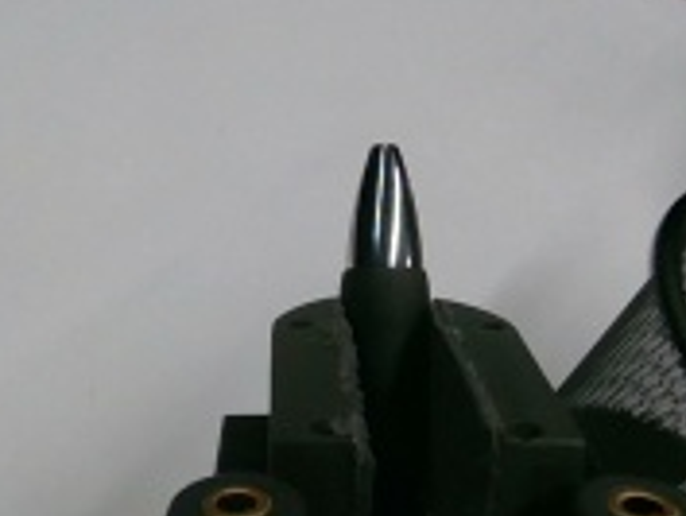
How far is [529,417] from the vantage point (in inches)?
3.13

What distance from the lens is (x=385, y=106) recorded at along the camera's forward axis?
14.01 inches

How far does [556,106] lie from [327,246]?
0.502ft

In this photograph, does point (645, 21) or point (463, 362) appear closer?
point (463, 362)

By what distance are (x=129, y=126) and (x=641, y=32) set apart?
0.284 meters

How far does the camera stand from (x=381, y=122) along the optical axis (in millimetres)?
348

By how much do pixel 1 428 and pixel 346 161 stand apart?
0.165m

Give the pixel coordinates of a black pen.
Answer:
[385, 432]

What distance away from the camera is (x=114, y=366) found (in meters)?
0.237

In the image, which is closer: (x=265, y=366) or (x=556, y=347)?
(x=265, y=366)

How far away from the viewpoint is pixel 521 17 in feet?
1.429

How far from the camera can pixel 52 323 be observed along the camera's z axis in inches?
9.50

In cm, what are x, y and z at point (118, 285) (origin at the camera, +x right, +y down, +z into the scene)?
(-7.0, 0.9, 25.8)

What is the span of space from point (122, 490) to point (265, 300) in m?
0.080

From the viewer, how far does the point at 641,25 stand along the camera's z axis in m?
0.461

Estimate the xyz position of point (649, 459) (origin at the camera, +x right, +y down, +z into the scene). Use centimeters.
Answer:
(6.1, 4.1, 16.9)

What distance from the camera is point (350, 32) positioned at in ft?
1.269
